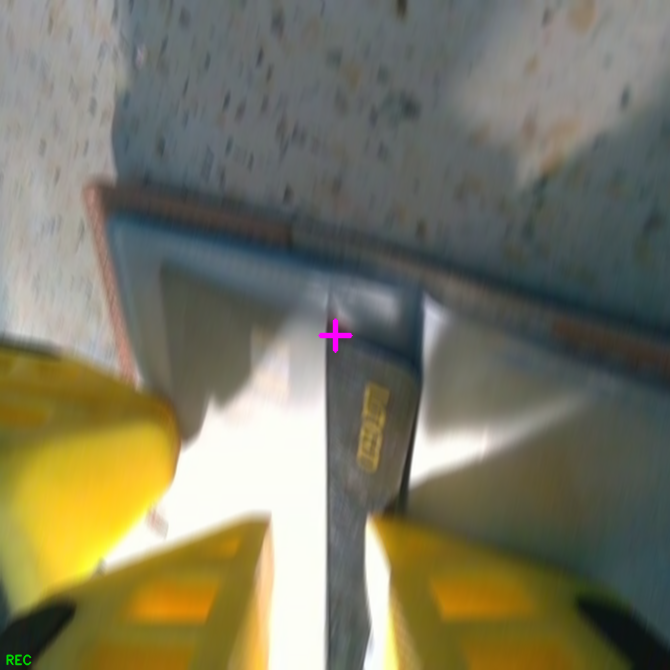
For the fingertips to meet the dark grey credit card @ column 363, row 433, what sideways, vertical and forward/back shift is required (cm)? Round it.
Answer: Right 1 cm, up 2 cm and forward 0 cm
